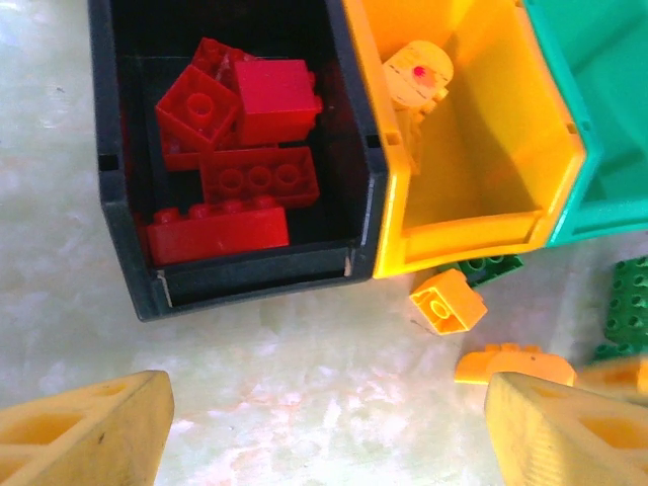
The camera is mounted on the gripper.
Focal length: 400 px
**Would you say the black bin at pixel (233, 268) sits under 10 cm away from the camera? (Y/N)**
N

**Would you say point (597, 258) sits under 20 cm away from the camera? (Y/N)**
N

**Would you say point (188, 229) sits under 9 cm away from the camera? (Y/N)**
N

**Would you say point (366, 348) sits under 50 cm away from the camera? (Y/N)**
Y

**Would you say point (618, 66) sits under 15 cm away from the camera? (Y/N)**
N

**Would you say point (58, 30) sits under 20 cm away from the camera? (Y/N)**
N

